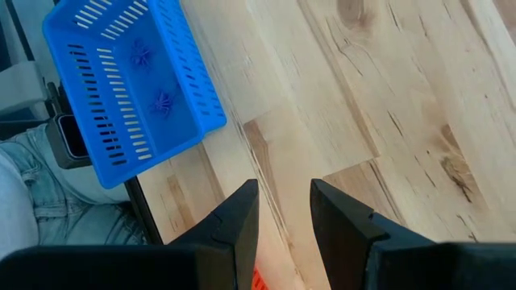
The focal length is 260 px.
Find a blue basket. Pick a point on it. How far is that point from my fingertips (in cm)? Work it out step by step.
Where the fingertips would meet: pixel (287, 189), depth ≈ 10.9 cm
Blue basket: pixel (132, 80), depth ≈ 26.0 cm
Forward = object depth - fingertip depth = 26.0 - 10.9 = 15.1 cm
Right of the fingertips ≈ -14.0 cm
Down from the fingertips ≈ -8.3 cm
Total distance = √(forward² + right² + down²) = √(15.1² + (-14.0)² + (-8.3)²) = 22.2 cm
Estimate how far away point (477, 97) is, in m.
0.15
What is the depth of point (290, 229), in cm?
21.4
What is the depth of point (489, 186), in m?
0.16
